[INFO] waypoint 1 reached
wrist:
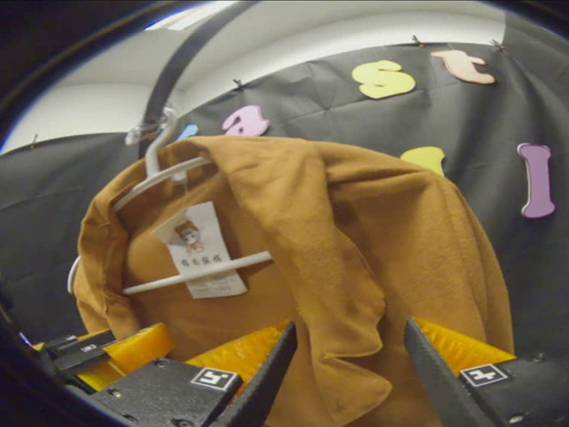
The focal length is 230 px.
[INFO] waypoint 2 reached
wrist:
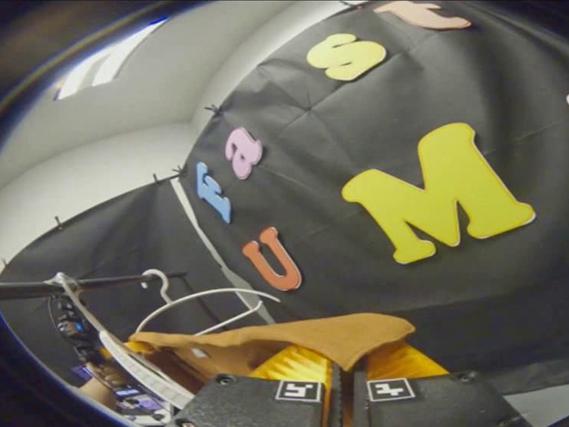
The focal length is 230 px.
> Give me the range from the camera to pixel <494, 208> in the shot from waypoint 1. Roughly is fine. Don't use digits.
four hundred sixty-seven millimetres
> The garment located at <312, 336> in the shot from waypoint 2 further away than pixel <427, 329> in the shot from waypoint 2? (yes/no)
no
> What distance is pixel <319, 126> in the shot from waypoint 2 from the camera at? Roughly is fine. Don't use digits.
five hundred sixty-four millimetres
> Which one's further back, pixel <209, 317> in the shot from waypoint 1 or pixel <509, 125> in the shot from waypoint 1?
pixel <509, 125> in the shot from waypoint 1
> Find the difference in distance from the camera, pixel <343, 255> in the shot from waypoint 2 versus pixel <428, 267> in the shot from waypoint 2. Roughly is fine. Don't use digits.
one hundred seventy-seven millimetres
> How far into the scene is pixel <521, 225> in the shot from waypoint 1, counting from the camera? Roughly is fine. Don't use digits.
four hundred sixteen millimetres
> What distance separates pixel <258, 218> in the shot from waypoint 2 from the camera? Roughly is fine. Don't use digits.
eight hundred sixty-eight millimetres
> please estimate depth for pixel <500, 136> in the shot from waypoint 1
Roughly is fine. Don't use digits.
four hundred sixteen millimetres
